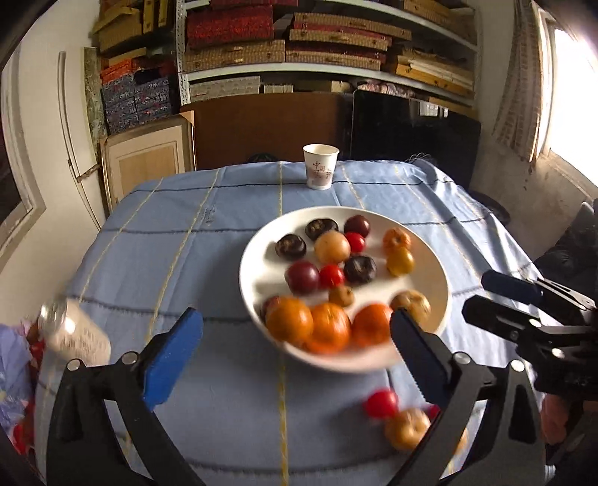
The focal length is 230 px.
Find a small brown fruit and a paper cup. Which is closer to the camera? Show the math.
Small brown fruit: at (341, 295), depth ≈ 23.4 cm
Paper cup: at (320, 166), depth ≈ 43.9 cm
Compare the depths: 23.4 < 43.9
Closer to the camera: small brown fruit
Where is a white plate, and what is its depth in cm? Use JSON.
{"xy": [258, 258], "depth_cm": 28.6}
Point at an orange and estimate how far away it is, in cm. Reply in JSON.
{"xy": [290, 320], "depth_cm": 17.7}
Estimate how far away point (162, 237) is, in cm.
34.9
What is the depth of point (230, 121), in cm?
107.7
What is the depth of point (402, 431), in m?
0.128
